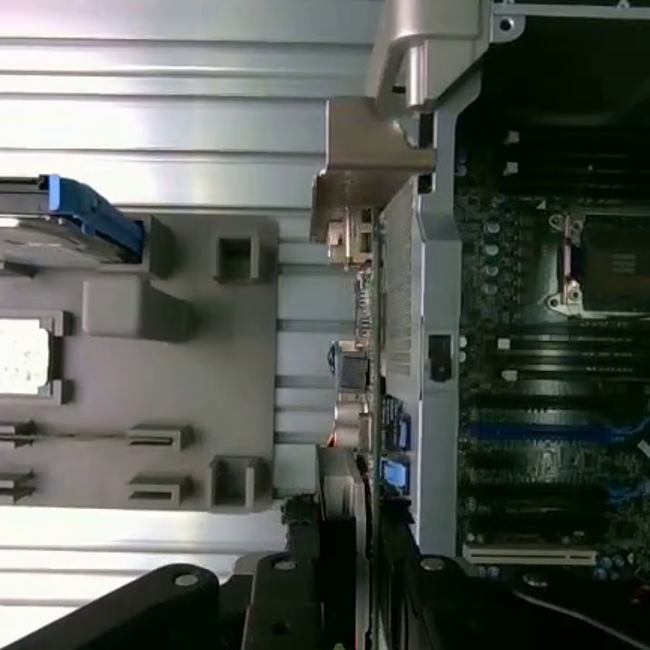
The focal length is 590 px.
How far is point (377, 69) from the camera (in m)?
0.304
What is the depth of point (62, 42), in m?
0.418
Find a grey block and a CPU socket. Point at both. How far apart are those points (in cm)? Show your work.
Grey block: pixel (123, 306), depth ~ 27.0 cm
CPU socket: pixel (623, 254), depth ~ 39.5 cm
Gap across the image ~ 29.9 cm
Depth gap = 39.5 - 27.0 = 12.5 cm
Total distance = sqrt(gap across the image**2 + depth gap**2) = sqrt(29.9**2 + 12.5**2) = 32.4 cm
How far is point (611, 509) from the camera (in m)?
0.395
